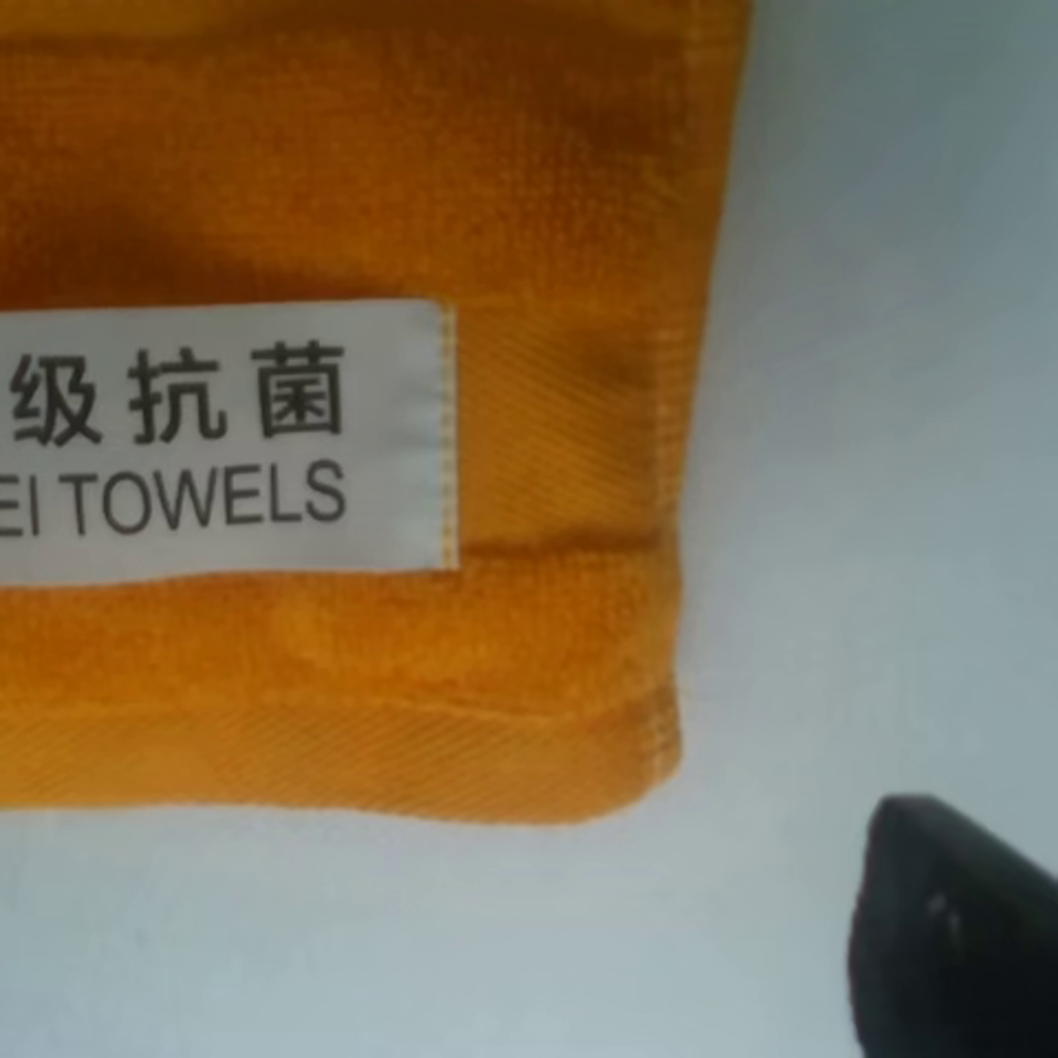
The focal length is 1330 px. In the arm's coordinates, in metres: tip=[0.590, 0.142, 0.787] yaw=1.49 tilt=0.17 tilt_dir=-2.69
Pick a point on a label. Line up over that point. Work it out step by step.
Label: pixel (113, 441)
Spot straight below the gripper: (418, 714)
Offset right in the picture ~ -0.033 m
Offset up in the picture ~ 0.033 m
Picture right, in the arm's axes = (cos(yaw), sin(yaw)) = (cos(1.49), sin(1.49)) = (0.081, 0.997)
Picture up, in the arm's axes = (-sin(yaw), cos(yaw)) = (-0.997, 0.081)
Move = offset right * picture right + offset up * picture up = -0.033 * (0.081, 0.997) + 0.033 * (-0.997, 0.081) = (-0.036, -0.030) m
Goal = tip + move = (0.590, 0.142) + (-0.036, -0.030) = (0.554, 0.112) m
Length of the move = sqrt((-0.036)**2 + (-0.030)**2) = 0.047 m
Lined up before moving (within 0.02 m)? 0.047 >= 0.02, so no
